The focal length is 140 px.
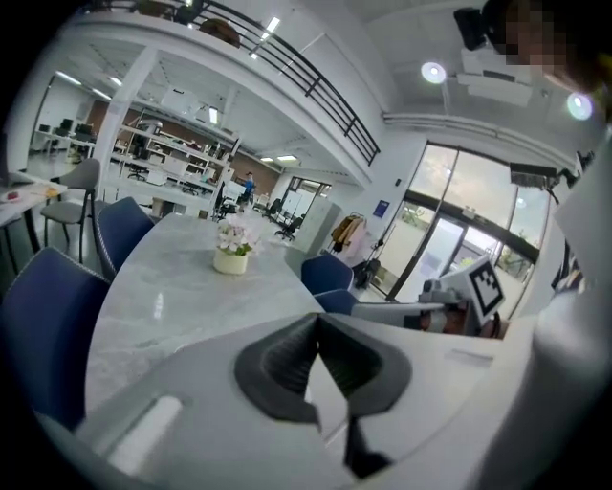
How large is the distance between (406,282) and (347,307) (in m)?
3.625

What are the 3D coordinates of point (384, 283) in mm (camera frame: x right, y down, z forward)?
(1970, 1062, 3605)

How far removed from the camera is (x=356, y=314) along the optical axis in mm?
160

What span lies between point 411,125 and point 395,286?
4696 mm

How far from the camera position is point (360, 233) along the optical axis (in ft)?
11.765

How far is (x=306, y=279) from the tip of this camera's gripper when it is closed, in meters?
1.055

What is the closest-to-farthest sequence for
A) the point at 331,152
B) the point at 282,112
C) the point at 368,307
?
the point at 368,307 → the point at 282,112 → the point at 331,152

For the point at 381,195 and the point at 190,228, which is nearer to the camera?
the point at 190,228

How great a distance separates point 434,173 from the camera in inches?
120.17

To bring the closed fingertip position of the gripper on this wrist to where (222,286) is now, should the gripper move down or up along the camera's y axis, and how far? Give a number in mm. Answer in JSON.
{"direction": "down", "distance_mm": 84}

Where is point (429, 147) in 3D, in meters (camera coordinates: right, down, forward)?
(3.526, -2.907, 3.116)

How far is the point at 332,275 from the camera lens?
42.38 inches

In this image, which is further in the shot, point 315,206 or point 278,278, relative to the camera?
point 315,206

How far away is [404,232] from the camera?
3.478 m

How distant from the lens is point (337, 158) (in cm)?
303.3

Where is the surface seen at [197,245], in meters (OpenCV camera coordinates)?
(-0.497, 0.004, 0.530)

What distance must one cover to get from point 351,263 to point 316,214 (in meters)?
1.906

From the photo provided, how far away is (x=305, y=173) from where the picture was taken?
5.678 meters

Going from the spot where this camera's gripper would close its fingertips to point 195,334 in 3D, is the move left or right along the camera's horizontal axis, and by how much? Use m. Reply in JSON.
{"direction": "left", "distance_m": 0.267}

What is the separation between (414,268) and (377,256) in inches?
40.68

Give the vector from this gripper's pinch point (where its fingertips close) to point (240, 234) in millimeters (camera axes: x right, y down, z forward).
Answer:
(-242, -85, 334)

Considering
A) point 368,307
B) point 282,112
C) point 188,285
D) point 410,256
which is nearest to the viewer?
point 368,307

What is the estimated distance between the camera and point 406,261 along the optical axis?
3338 mm

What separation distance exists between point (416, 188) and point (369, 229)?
1823 millimetres

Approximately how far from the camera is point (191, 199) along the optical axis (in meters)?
2.049

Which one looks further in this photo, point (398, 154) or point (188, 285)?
point (398, 154)

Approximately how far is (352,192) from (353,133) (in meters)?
1.768
